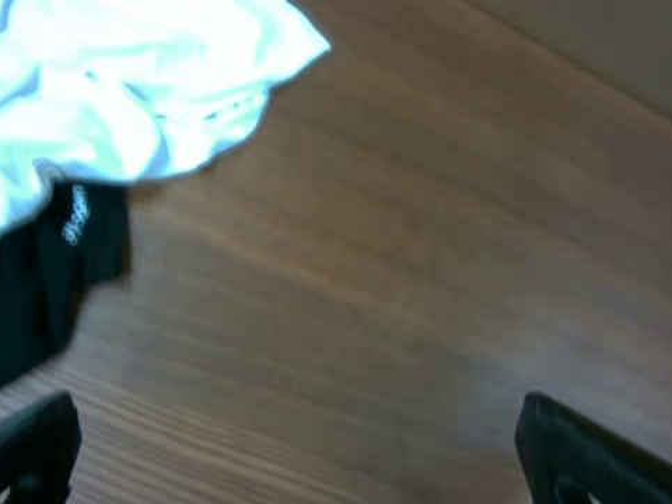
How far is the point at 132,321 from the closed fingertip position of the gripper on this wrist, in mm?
264

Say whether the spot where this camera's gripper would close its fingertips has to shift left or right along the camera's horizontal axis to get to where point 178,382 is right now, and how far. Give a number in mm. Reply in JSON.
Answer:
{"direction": "left", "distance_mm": 105}

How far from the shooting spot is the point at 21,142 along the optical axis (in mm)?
272

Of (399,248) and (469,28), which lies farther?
(469,28)

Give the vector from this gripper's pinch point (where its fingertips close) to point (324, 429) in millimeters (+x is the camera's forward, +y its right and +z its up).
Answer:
(253, -1, -102)

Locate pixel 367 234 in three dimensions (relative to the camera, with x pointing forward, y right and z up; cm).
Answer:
(40.4, 2.7, 1.5)

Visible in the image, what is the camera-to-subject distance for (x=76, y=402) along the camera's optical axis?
29.3 centimetres

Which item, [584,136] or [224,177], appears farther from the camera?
[584,136]

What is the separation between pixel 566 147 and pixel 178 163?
41.5cm

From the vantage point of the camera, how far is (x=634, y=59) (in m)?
0.54

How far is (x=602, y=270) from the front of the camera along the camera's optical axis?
49.0 centimetres

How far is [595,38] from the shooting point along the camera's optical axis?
525 mm

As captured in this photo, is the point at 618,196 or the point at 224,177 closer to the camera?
the point at 224,177

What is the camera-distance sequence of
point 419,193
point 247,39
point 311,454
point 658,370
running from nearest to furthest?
point 311,454 → point 247,39 → point 419,193 → point 658,370

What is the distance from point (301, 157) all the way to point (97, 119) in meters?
0.17

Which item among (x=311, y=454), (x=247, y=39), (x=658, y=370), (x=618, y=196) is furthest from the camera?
(x=618, y=196)

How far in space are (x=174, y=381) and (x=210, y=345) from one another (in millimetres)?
36

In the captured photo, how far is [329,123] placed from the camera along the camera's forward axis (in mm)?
419

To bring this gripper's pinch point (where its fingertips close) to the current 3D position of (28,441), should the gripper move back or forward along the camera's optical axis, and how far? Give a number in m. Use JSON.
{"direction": "back", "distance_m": 0.021}

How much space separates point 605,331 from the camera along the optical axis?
0.47 metres

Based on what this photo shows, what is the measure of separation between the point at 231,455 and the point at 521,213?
35.4 cm

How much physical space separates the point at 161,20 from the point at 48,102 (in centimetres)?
12.2

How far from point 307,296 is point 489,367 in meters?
0.18

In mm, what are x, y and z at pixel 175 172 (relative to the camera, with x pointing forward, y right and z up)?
(354, -128, 63)

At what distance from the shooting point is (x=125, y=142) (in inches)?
12.33

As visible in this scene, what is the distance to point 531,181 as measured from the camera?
1.598ft

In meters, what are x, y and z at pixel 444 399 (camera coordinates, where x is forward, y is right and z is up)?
(0.390, 0.091, -0.125)
